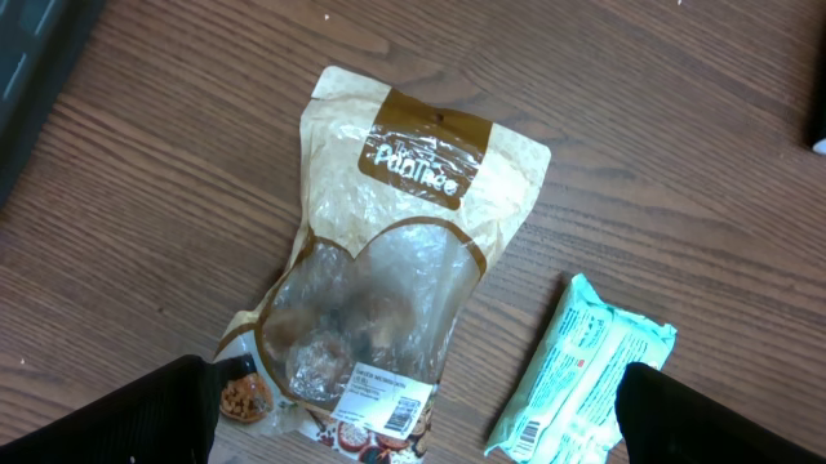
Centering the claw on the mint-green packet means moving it 3.6 inches right and 6.0 inches down.
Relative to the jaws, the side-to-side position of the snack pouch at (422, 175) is 0.2 inches right.
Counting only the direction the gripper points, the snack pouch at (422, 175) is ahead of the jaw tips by 6.7 inches.
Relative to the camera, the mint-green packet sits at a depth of 10.3 inches.
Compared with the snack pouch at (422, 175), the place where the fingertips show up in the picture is lower.
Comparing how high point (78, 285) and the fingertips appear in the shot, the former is higher.
